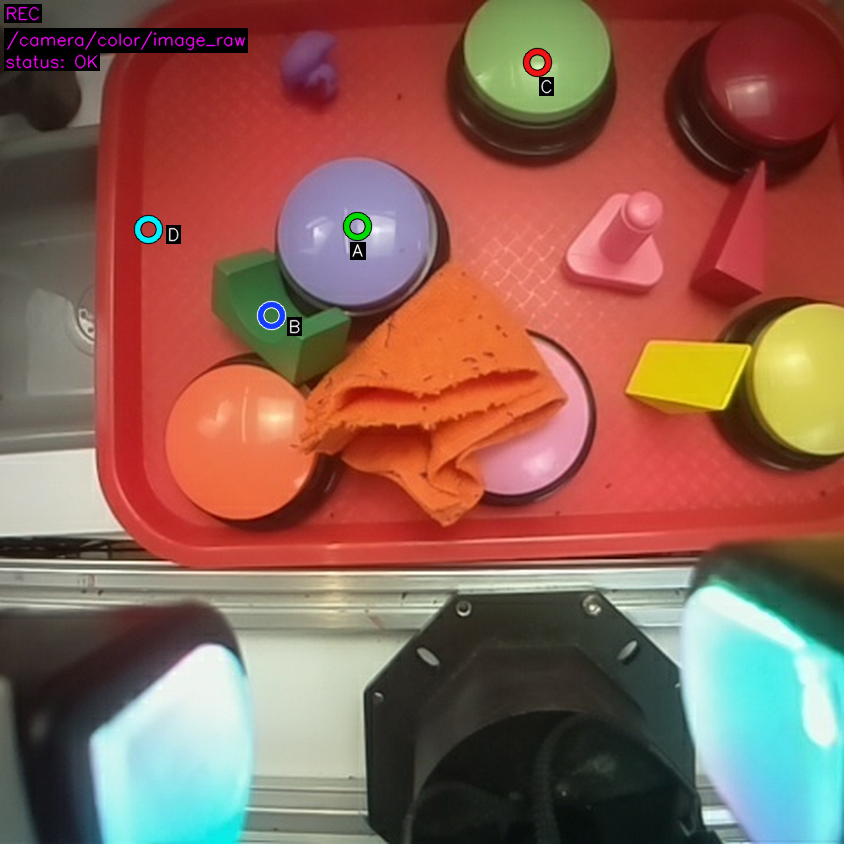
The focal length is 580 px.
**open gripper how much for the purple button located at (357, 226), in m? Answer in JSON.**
{"answer_m": 0.075}

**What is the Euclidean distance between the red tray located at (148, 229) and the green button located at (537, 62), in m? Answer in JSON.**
{"answer_m": 0.220}

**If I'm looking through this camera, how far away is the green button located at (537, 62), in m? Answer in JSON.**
{"answer_m": 0.273}

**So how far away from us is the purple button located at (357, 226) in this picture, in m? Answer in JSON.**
{"answer_m": 0.261}

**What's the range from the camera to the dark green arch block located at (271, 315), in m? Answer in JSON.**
{"answer_m": 0.276}

